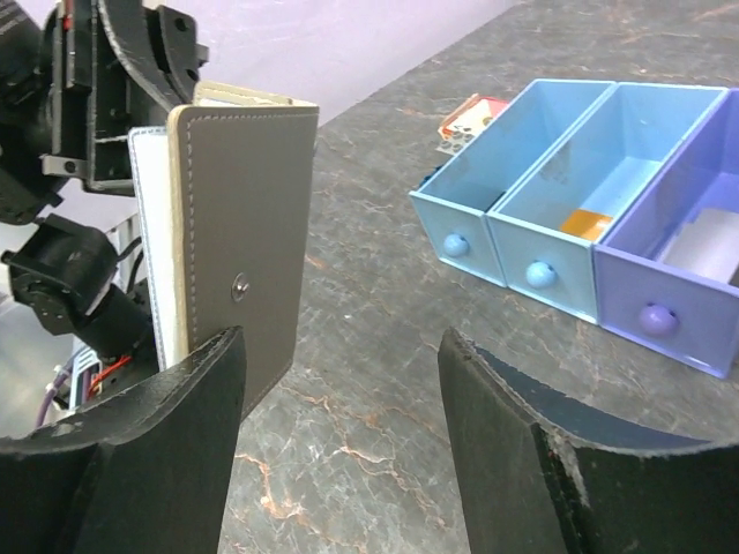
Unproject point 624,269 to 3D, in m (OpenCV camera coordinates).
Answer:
(0.140, -0.004, 0.280)

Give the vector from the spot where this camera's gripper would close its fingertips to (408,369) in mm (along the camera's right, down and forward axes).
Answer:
(37, 52, 224)

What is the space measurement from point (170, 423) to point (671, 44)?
2.044 ft

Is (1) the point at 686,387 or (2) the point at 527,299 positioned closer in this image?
(1) the point at 686,387

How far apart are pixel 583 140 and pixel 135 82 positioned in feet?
1.015

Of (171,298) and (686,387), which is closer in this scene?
(171,298)

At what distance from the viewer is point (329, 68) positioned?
0.756m

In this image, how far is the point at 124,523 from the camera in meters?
0.066

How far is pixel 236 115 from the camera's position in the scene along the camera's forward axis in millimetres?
128

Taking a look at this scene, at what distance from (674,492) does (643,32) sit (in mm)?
653

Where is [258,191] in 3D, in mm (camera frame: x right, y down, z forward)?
(-33, -25, 145)

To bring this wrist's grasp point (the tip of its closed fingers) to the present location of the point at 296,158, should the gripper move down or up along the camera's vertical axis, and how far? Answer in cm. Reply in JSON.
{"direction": "up", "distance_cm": 5.6}

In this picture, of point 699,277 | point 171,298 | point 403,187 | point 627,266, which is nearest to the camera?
point 171,298

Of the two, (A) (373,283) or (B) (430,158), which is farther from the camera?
(B) (430,158)

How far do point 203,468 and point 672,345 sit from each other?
290mm

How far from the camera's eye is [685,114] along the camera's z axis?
1.209ft

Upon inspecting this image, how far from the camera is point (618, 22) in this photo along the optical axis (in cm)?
60.1

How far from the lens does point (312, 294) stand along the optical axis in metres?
0.472

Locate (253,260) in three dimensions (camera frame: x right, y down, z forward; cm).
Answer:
(-3.6, -0.5, 15.2)

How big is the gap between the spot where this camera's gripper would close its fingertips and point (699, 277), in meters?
0.199

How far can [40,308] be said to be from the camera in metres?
0.423

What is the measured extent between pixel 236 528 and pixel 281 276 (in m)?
0.248

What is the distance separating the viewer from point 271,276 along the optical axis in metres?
0.165

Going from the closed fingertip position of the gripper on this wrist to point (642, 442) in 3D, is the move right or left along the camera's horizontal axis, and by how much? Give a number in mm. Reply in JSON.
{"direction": "right", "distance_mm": 44}

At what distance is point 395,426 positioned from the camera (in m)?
0.345

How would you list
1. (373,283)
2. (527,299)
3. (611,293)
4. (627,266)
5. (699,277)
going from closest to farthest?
1. (699,277)
2. (627,266)
3. (611,293)
4. (527,299)
5. (373,283)

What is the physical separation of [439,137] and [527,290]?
267 mm
